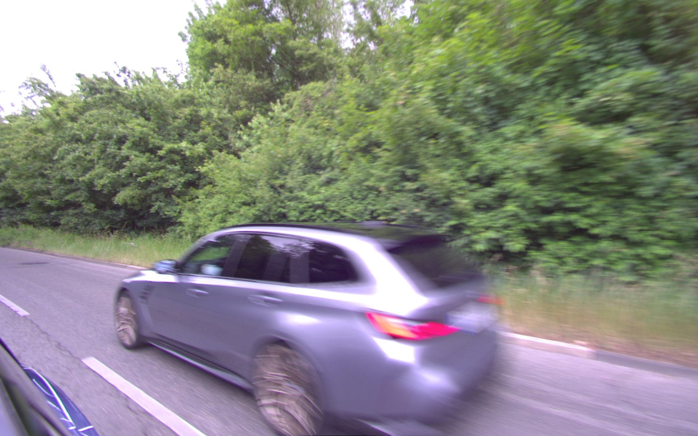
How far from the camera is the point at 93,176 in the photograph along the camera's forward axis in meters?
14.7

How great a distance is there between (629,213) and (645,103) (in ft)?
4.56

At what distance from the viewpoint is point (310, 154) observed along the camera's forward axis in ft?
29.2

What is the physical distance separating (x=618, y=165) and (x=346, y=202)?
4.72 meters

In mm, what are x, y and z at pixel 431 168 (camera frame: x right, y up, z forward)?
(1564, 837, 6436)

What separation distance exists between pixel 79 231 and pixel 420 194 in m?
19.4

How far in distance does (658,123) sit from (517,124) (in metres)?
2.05

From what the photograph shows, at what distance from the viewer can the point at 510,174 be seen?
18.5 feet

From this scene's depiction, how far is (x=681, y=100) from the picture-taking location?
15.3ft

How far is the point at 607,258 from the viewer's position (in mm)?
4505

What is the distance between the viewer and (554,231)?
17.7 feet

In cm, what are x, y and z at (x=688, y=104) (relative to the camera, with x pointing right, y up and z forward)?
(445, 140, 468)

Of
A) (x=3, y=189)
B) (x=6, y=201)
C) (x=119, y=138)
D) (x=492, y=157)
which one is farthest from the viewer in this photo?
(x=6, y=201)

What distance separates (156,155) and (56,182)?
9080mm

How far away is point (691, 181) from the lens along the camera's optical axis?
422cm

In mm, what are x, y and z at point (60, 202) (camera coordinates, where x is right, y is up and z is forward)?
(-14974, 745, 19180)

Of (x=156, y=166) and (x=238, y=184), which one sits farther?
(x=156, y=166)

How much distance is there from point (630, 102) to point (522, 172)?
4.98 ft

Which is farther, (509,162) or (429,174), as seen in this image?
(429,174)

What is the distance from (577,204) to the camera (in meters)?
4.80

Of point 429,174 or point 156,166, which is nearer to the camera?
point 429,174

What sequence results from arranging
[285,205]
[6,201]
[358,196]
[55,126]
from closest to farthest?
1. [358,196]
2. [285,205]
3. [55,126]
4. [6,201]

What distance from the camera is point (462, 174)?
5980mm
